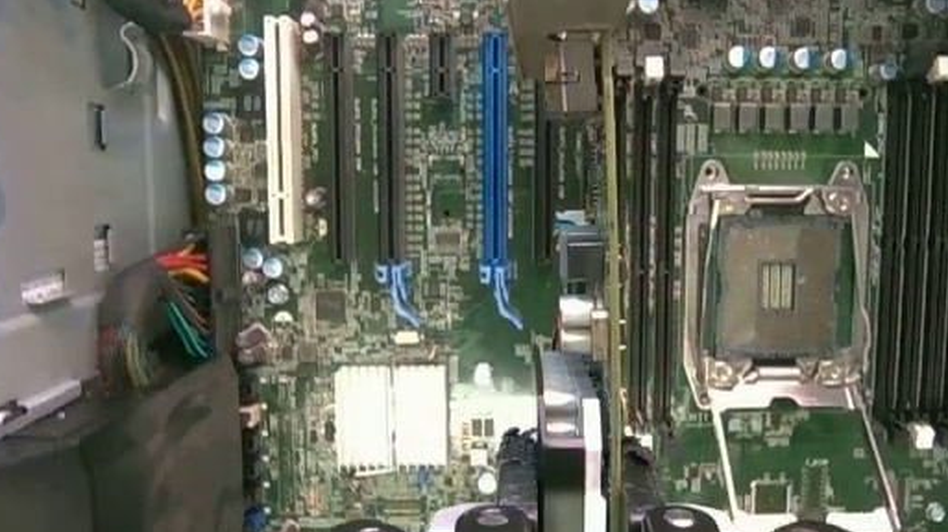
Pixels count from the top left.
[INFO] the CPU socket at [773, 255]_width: 7.5 centimeters.
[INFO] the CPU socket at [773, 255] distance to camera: 29.8 centimeters.
